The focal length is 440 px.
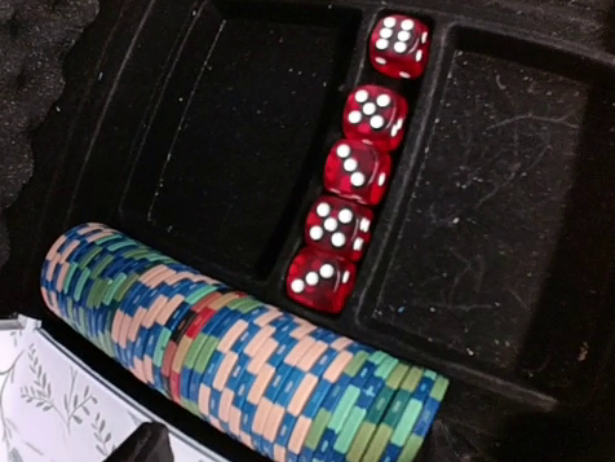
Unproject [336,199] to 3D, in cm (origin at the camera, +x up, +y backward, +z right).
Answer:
(0.9, -12.5, 0.8)

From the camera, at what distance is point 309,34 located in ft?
0.50

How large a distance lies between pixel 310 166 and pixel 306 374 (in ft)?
0.23

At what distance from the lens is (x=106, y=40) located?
0.477ft

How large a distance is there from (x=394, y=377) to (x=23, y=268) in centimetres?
13.9

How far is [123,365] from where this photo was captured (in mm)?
125

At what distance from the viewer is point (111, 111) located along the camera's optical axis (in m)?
0.14

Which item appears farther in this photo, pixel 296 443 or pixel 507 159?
pixel 507 159

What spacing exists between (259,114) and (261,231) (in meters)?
0.04

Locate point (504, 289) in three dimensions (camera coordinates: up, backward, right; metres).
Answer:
(-0.017, -0.119, 0.057)

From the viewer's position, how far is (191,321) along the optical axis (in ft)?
0.37

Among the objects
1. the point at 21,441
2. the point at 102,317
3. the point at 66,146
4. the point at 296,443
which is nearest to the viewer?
the point at 296,443

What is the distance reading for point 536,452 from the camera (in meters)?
0.10

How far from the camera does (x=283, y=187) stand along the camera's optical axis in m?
0.15

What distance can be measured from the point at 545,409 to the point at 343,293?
0.07 m

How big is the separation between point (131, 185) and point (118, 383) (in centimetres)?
7.3

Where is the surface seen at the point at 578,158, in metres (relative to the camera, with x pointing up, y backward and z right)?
(0.021, -0.115, 0.082)

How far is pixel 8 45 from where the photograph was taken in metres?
0.12

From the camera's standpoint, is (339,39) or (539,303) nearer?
(539,303)

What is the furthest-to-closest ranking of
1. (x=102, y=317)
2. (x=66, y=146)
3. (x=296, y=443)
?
(x=66, y=146) → (x=102, y=317) → (x=296, y=443)

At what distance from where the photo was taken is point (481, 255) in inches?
4.82

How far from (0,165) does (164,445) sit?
0.12 meters
